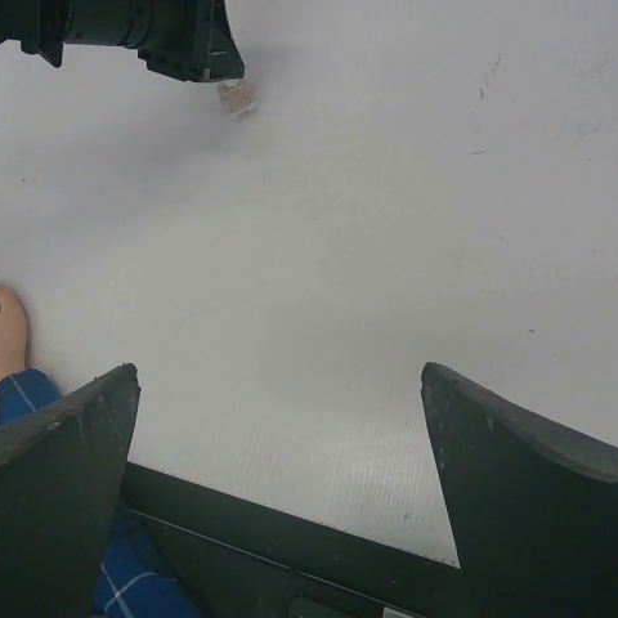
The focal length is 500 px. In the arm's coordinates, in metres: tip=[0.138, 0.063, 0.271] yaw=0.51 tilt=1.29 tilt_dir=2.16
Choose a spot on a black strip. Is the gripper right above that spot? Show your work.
Black strip: at (295, 547)
Going straight down, the gripper lands at: (372, 466)
Gap right in the picture: about -0.062 m
Gap up in the picture: about -0.058 m
Picture right, in the arm's axes = (cos(yaw), sin(yaw)) = (cos(0.51), sin(0.51)) = (0.873, 0.488)
Picture up, in the arm's axes = (-sin(yaw), cos(yaw)) = (-0.488, 0.873)
Move = gap right * picture right + gap up * picture up = -0.062 * (0.873, 0.488) + (-0.058) * (-0.488, 0.873) = (-0.026, -0.081) m
New position = tip + move = (0.138, 0.063) + (-0.026, -0.081) = (0.112, -0.018) m
Distance to move = sqrt((-0.026)^2 + (-0.081)^2) = 0.085 m
Lined up (within 0.02 m)? 0.085 >= 0.02, so no
